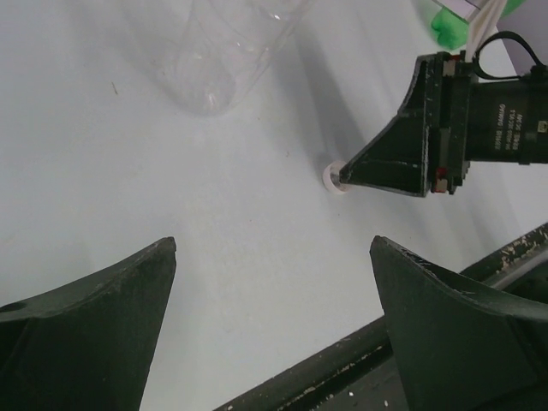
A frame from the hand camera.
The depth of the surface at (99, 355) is 3.4 inches.
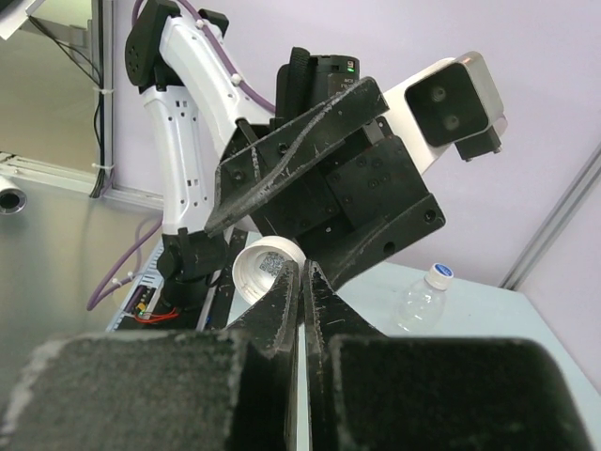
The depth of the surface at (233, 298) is 24.9 inches.
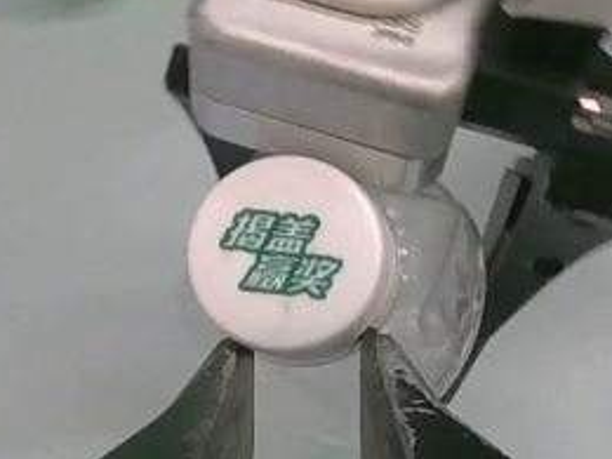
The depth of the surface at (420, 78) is 5.1 inches.
